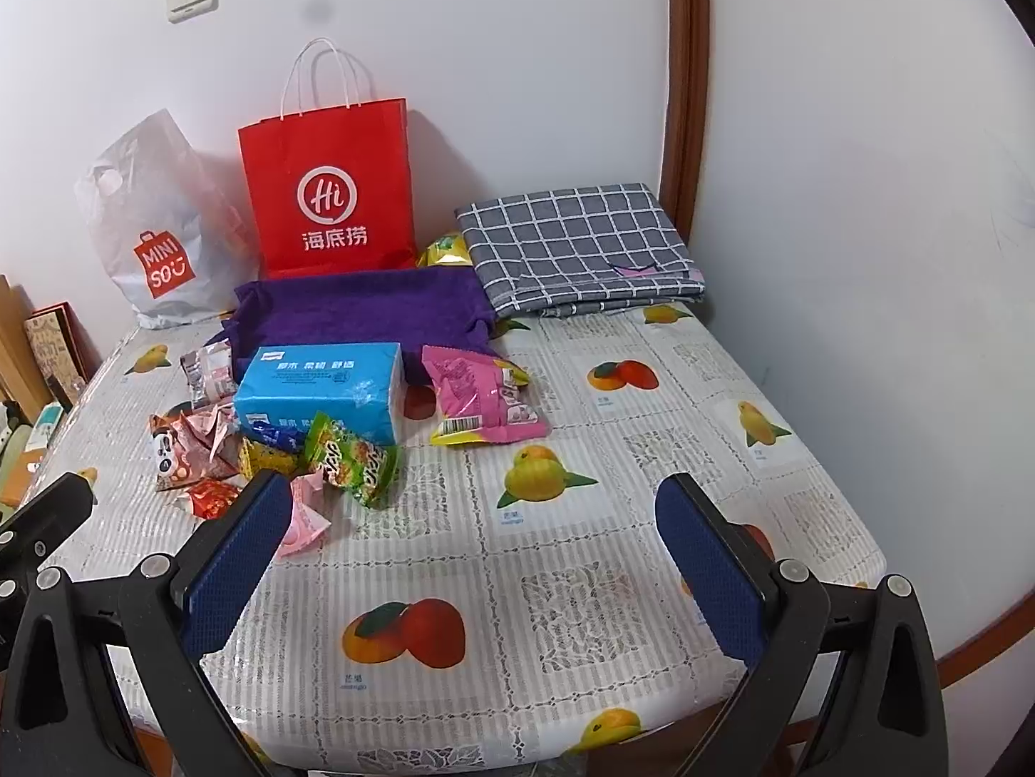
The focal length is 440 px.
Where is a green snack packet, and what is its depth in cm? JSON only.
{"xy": [363, 467], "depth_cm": 32.9}
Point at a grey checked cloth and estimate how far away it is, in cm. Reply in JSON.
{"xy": [593, 248], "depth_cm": 64.2}
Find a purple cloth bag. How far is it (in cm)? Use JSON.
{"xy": [438, 306], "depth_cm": 59.1}
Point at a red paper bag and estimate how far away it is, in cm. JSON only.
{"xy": [328, 174], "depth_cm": 53.2}
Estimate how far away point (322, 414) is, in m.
0.33
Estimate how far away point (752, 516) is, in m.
0.30
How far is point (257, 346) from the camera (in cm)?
52.6
